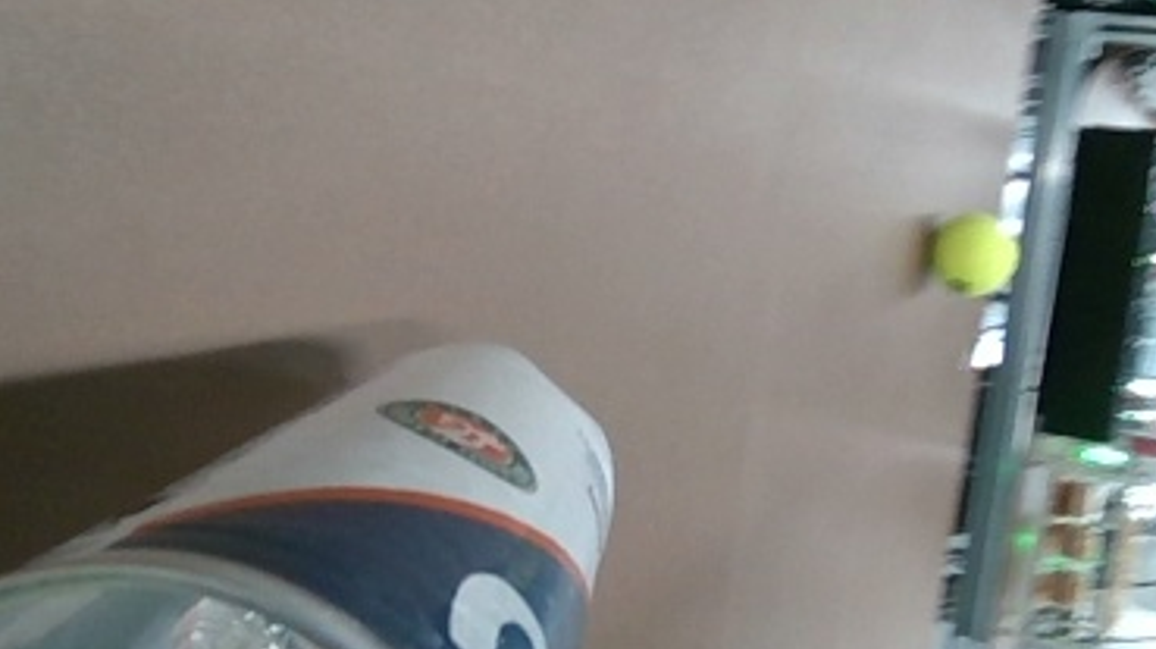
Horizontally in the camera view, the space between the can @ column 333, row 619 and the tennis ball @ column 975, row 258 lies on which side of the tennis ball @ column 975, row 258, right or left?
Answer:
left
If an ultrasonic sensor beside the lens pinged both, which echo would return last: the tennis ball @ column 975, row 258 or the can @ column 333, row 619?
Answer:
the tennis ball
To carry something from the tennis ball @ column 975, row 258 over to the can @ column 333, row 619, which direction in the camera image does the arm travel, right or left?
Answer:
left
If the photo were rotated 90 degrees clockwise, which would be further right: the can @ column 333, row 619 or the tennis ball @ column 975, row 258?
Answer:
the tennis ball
